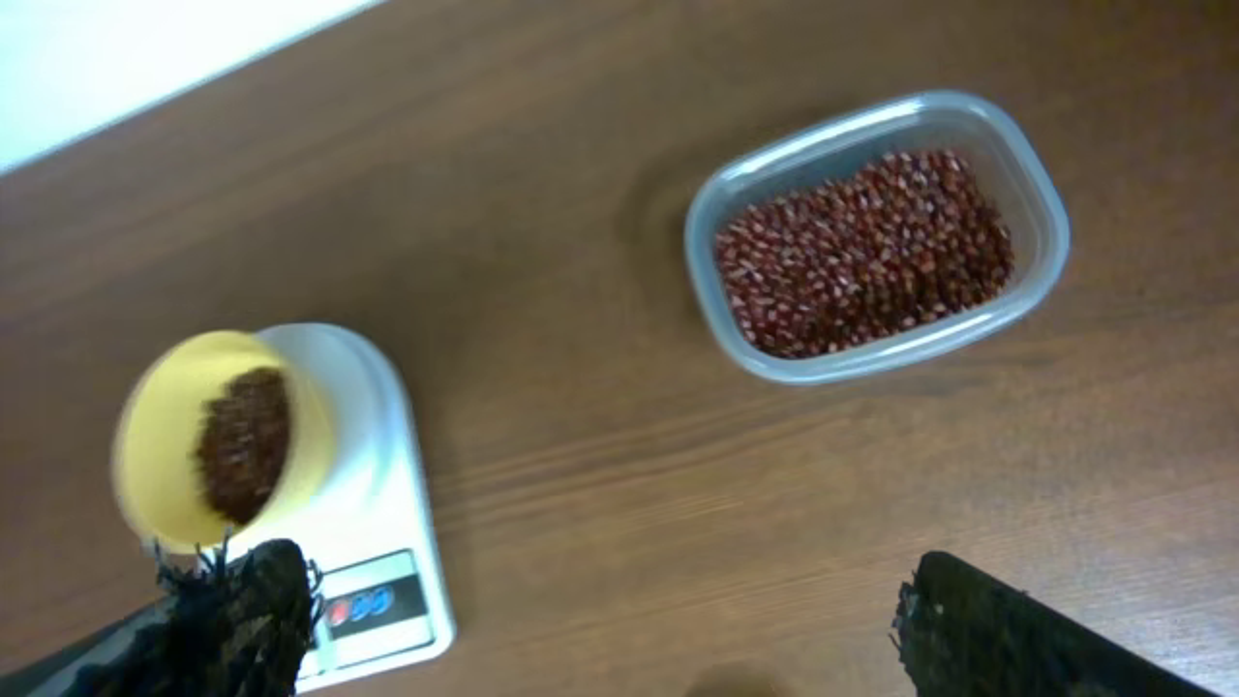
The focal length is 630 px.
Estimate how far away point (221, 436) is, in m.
0.38
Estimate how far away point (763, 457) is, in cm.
35.0
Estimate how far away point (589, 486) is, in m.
0.37
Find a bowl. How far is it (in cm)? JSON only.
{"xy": [932, 119], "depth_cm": 30.2}
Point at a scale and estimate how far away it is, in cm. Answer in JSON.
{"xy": [362, 529], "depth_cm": 37.2}
